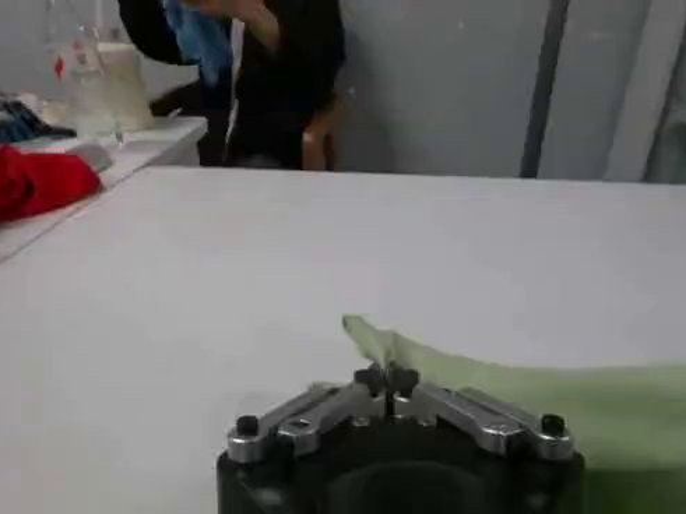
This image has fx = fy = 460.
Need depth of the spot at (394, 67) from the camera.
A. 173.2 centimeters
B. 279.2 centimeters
A. 173.2 centimeters
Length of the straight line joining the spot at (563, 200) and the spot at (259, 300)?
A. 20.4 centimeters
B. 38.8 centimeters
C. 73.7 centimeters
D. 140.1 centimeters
B. 38.8 centimeters
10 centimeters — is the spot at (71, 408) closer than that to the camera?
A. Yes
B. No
B. No
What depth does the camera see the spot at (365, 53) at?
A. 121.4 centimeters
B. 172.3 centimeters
B. 172.3 centimeters
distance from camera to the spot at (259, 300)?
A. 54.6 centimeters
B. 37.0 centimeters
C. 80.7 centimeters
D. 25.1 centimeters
B. 37.0 centimeters
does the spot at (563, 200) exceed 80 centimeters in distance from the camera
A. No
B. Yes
A. No
